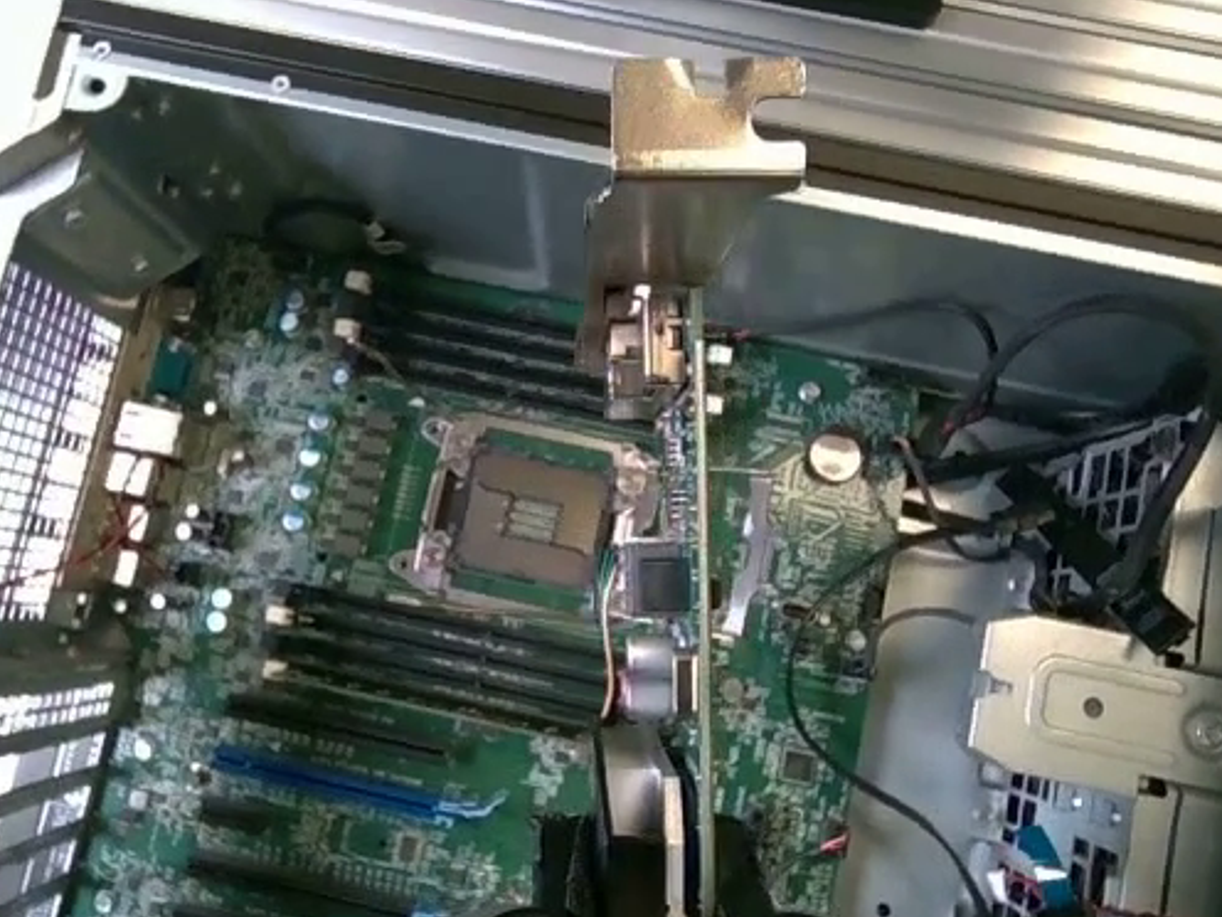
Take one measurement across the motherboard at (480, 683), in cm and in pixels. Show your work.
True span ≈ 29.0 cm
Endpoints: (133, 646), (860, 725)
Span in the image = √((860 − 133)² + (725 − 646)²) = 731 px
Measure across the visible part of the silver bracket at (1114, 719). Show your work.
True span ≈ 4.7 cm
Endpoints: (1100, 790), (1130, 640)
Span in the image = √((1130 − 1100)² + (790 − 640)²) = 153 px
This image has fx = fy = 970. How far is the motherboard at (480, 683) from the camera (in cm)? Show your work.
Depth = focal length × true span ÷ span in the image = 970 × 29.0 ÷ 731 = 38.5 cm
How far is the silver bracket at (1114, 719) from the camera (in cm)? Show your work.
Depth = focal length × true span ÷ span in the image = 970 × 4.7 ÷ 153 = 29.8 cm
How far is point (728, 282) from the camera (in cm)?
34.3
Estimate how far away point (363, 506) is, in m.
0.387
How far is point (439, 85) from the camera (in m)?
0.255
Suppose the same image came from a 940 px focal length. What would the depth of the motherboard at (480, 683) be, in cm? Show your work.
Depth = focal length × true span ÷ span in the image = 940 × 29.0 ÷ 731 = 37.3 cm
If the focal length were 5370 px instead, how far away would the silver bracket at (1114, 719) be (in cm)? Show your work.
Depth = focal length × true span ÷ span in the image = 5370 × 4.7 ÷ 153 = 165.0 cm
